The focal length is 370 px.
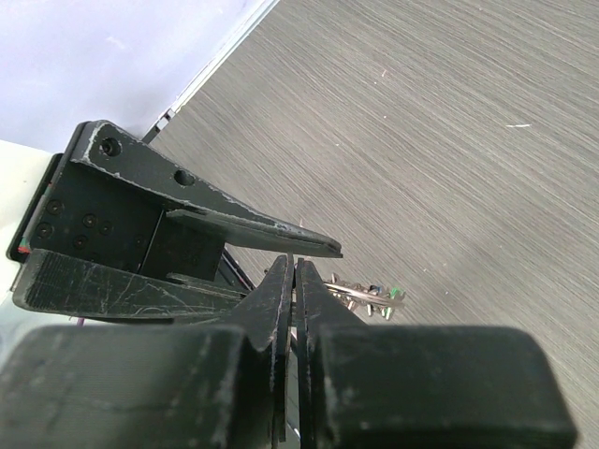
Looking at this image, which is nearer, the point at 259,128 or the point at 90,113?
the point at 259,128

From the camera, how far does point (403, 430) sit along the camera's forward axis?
2.9cm

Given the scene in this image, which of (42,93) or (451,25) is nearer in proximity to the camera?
(451,25)

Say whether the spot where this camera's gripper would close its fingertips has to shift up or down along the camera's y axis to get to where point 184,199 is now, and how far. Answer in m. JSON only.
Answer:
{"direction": "up", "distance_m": 0.029}

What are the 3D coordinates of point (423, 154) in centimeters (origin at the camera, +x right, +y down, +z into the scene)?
(15.3, -8.7, 45.8)

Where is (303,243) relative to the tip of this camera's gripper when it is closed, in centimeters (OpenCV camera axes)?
(0.4, -0.9, 2.6)

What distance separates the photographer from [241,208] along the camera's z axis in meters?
0.172

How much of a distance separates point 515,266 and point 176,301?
0.372m

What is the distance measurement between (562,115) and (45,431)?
1.691ft

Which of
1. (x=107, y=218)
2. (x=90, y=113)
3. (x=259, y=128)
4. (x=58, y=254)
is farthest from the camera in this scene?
(x=90, y=113)

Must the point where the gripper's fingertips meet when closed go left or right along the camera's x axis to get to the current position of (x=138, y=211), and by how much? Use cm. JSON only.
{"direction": "left", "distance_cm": 7.5}

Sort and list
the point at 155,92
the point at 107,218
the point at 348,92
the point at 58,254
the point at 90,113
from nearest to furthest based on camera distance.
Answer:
1. the point at 58,254
2. the point at 107,218
3. the point at 348,92
4. the point at 90,113
5. the point at 155,92

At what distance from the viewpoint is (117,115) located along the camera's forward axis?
2.087 feet

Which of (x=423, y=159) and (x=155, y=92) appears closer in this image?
(x=423, y=159)

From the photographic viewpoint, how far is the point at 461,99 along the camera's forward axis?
1.493ft

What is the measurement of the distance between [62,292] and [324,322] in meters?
0.112

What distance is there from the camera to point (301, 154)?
1.703ft

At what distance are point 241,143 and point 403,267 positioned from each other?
0.995ft

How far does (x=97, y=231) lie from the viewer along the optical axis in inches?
6.37

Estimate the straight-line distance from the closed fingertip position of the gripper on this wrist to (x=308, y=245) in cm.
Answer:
2.8

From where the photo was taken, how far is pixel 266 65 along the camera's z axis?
576 mm

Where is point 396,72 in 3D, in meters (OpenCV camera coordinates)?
(0.129, -0.206, 0.494)

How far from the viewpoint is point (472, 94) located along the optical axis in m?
0.452

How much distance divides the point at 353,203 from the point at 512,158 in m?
0.191

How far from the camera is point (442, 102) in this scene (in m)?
0.464

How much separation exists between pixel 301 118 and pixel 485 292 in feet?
1.089

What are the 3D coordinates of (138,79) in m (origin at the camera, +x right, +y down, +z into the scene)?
(-0.273, -0.245, 0.613)
